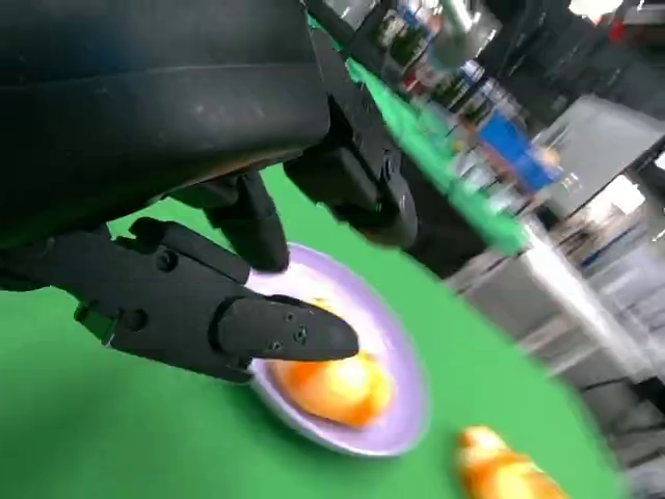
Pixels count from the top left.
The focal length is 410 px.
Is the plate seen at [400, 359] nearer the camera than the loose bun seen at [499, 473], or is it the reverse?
loose bun
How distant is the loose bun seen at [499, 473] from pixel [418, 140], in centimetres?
85.5
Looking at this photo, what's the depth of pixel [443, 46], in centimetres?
155.5
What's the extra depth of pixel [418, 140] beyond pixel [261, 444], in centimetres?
79.8
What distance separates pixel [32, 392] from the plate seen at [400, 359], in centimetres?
28.1
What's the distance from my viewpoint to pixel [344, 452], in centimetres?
25.4
